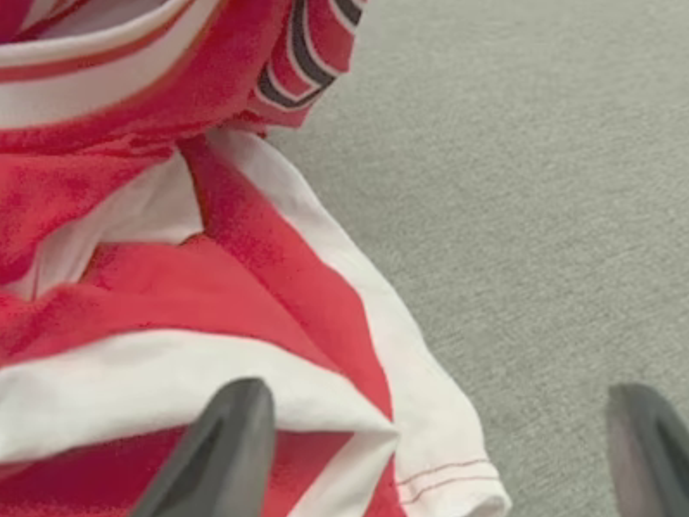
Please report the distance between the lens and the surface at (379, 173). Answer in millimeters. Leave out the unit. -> 310
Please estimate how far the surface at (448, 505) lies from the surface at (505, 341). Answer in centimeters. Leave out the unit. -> 6.7
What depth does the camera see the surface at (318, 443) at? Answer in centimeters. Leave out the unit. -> 18.0
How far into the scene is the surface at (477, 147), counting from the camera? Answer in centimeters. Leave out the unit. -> 33.0
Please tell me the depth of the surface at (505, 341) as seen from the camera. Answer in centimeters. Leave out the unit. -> 24.5
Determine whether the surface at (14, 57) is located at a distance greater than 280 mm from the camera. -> no
